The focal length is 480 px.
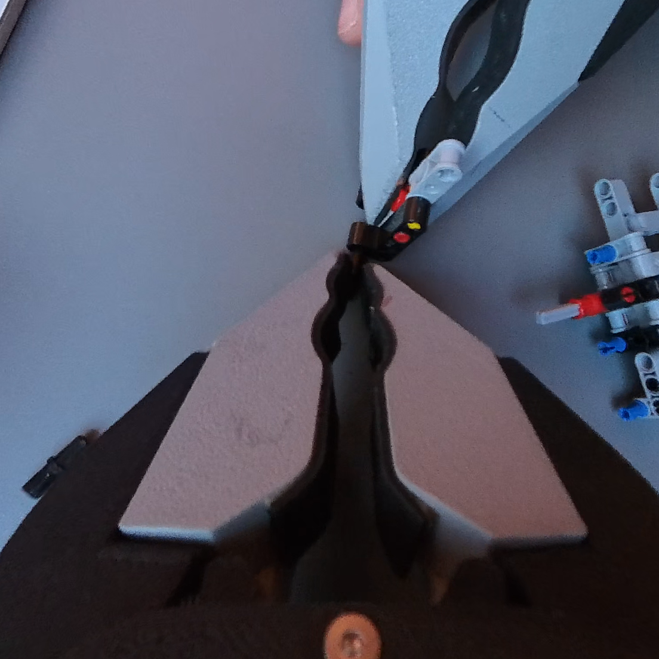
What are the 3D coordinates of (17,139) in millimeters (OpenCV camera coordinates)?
(-84, -52, 134)

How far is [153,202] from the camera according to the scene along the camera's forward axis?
5.53 inches

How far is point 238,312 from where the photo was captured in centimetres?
14.2

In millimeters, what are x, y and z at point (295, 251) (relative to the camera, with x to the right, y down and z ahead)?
(-10, -25, 150)

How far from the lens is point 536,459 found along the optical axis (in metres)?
0.074

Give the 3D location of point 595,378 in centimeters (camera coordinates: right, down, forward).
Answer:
(9.9, 1.7, 17.3)

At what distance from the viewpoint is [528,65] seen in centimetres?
12.1

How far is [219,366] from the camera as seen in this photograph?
0.309 feet

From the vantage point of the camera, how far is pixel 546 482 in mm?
70

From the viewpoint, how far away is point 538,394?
85 millimetres

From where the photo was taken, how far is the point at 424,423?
8.0cm

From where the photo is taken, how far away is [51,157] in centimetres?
13.5
